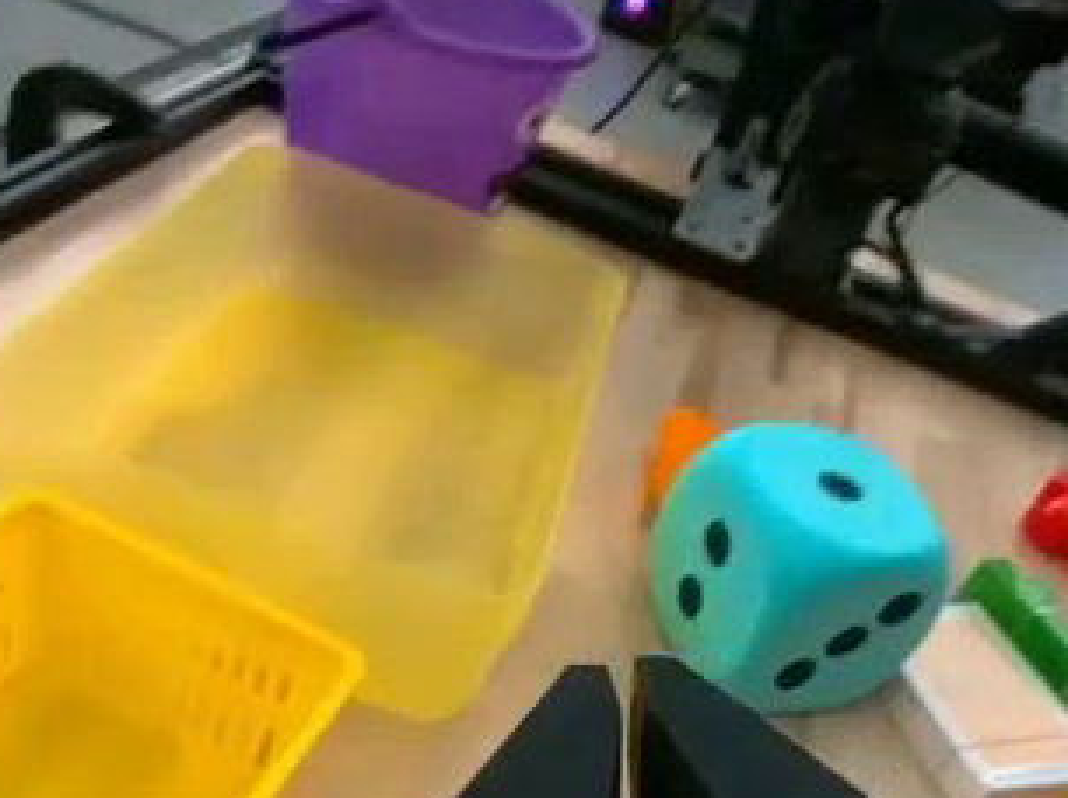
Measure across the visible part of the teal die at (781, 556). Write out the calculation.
Real size ≈ 10.2 cm
Edges: (681, 481), (907, 651)
Size in pixels = sqrt((907 - 681)^2 + (651 - 481)^2) = 283 px
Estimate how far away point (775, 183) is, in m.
0.835
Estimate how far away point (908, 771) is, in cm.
42.2
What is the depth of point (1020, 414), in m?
0.704
